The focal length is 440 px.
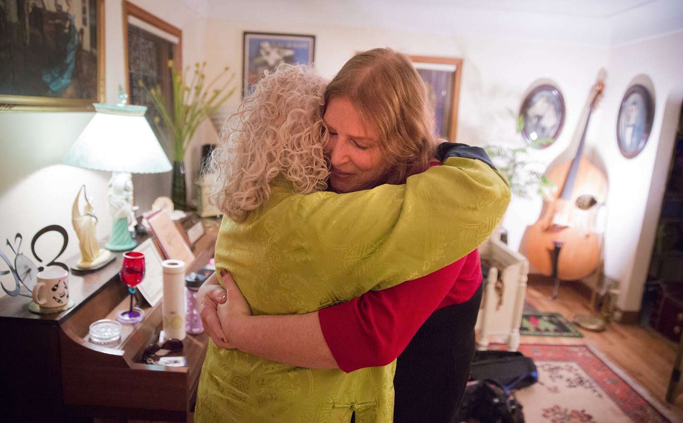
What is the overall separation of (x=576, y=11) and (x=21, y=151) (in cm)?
404

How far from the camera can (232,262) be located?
98cm

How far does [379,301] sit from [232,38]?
11.4 feet

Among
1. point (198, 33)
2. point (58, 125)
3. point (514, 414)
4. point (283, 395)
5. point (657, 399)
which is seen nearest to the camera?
point (283, 395)

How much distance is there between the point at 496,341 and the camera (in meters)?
3.28

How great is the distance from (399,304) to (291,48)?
3.36 m

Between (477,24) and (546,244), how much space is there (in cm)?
203

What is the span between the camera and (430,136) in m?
1.05

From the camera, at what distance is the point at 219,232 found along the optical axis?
1076 mm

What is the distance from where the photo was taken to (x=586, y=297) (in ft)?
13.8

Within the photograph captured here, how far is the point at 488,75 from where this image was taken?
4.00m

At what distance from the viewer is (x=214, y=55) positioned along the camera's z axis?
375cm

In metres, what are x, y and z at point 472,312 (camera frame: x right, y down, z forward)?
(0.35, 0.27, 1.19)

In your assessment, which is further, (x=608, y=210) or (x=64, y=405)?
(x=608, y=210)

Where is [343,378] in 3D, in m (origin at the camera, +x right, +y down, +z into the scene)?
(0.00, 0.35, 0.94)

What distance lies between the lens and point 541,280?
14.6ft

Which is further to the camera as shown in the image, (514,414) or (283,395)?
(514,414)

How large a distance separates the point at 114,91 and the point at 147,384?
1.41 meters

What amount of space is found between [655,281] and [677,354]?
1.13 metres

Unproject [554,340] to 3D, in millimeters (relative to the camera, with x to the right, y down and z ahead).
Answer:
(1648, 997, 3402)

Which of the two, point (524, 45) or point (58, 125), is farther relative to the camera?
point (524, 45)

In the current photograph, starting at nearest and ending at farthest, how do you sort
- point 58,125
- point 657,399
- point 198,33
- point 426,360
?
point 426,360, point 58,125, point 657,399, point 198,33

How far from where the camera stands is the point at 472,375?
258 centimetres
